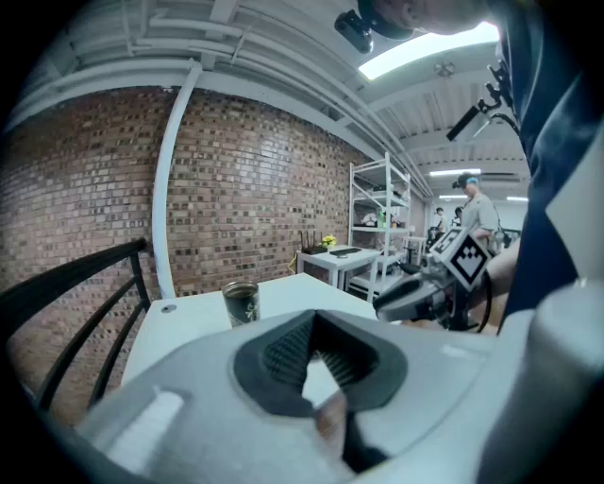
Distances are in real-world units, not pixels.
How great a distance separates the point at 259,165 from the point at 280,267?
102.2 cm

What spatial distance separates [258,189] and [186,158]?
66.8 centimetres

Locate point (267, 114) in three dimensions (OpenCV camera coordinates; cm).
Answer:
(-39.4, -128.8, 115.2)

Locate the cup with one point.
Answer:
(242, 302)

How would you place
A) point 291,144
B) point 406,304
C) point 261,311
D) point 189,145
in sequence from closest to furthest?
point 406,304 → point 261,311 → point 189,145 → point 291,144

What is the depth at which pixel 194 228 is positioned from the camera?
37.61 inches

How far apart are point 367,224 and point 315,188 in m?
0.865

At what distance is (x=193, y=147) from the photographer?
84.9 cm

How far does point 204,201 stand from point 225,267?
58.0 centimetres

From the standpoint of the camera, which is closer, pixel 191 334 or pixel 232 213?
pixel 191 334

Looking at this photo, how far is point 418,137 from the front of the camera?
1.947m

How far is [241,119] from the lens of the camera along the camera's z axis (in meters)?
1.018

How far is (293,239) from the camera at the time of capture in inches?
59.78

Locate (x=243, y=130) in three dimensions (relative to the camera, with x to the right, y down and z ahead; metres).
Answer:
(-0.572, -1.010, 1.060)

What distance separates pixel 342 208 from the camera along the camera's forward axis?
6.330 feet

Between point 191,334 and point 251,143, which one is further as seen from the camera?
point 251,143

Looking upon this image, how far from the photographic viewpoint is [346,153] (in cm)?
189.3

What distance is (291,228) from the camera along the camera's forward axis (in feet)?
4.866
